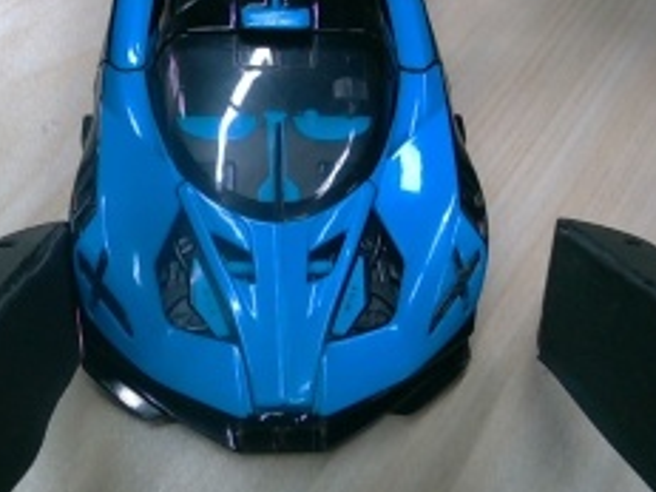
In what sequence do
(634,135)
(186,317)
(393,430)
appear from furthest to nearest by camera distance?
(634,135) → (393,430) → (186,317)

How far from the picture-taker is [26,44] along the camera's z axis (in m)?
0.136

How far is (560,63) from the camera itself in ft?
0.509

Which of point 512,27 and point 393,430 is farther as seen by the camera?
point 512,27

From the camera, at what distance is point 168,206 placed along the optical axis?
0.086 metres

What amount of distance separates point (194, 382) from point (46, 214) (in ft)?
0.186

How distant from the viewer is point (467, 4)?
0.526ft

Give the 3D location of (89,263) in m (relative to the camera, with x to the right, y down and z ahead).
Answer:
(-0.034, 0.002, 0.084)

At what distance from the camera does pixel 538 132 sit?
0.474 ft

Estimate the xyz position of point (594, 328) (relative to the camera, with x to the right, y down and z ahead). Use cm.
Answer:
(3.4, 1.1, 8.6)

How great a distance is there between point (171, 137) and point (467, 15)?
100 millimetres

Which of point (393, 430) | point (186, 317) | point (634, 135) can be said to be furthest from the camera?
point (634, 135)

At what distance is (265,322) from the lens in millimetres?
83

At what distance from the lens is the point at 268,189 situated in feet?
0.287

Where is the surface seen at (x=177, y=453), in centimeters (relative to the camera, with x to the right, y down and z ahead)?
(-2.5, 3.5, 10.3)

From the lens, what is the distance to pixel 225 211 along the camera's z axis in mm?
86

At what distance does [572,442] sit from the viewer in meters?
0.115

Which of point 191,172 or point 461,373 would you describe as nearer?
point 191,172

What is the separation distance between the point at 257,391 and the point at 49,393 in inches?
1.13

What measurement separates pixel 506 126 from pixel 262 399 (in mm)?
87

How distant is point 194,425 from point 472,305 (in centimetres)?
4.6

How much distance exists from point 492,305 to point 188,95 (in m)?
0.071
